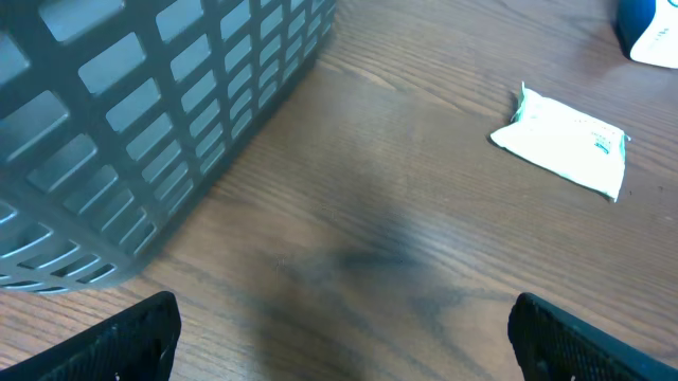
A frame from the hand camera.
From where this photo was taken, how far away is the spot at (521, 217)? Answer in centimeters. 31.0 centimeters
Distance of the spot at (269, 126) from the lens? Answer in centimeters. 32.1 centimeters
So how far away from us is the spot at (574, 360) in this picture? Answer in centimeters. 6.6 centimeters
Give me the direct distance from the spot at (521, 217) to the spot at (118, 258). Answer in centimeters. 31.5 centimeters
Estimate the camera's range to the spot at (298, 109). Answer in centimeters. 33.6 centimeters
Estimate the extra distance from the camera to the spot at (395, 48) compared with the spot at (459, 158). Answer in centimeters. 6.8 centimeters
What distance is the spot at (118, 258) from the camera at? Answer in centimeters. 20.2 centimeters
